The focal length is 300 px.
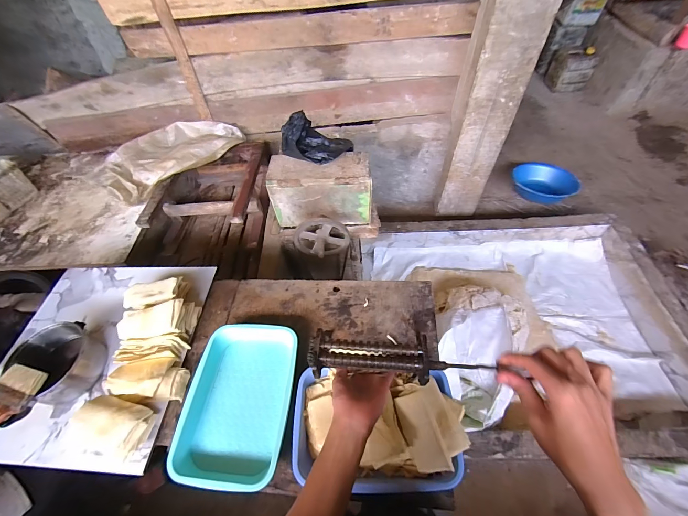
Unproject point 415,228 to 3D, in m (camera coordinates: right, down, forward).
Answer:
(0.410, -0.171, 1.748)

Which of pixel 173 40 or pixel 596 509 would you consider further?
pixel 173 40

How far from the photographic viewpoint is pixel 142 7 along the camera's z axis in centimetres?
125.3

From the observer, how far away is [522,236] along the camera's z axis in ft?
5.811

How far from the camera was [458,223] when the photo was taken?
174.4 cm

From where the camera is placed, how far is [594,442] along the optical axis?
0.960ft

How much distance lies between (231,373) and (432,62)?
1642mm

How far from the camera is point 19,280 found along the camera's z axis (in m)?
0.869

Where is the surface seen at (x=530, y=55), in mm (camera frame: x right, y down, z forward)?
(757, -818, 1227)

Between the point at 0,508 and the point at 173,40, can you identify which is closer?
the point at 0,508

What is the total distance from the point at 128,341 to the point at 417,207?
187.1cm

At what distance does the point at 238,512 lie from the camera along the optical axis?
1.281 m

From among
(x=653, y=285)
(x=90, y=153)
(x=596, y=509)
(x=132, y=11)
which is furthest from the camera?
(x=90, y=153)

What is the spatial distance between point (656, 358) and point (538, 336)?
57.4 centimetres

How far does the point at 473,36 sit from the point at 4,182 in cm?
226.1

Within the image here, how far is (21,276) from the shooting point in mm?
872

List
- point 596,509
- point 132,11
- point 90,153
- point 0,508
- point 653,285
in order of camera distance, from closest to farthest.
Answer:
point 596,509 < point 0,508 < point 132,11 < point 653,285 < point 90,153

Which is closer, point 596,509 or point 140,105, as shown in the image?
point 596,509

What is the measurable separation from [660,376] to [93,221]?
2701 mm

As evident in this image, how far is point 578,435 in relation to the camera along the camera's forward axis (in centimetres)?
29.6

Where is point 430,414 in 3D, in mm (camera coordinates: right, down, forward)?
(159, 289, 560)

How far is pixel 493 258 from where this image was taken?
5.970 ft

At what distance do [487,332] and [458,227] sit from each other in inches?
24.89
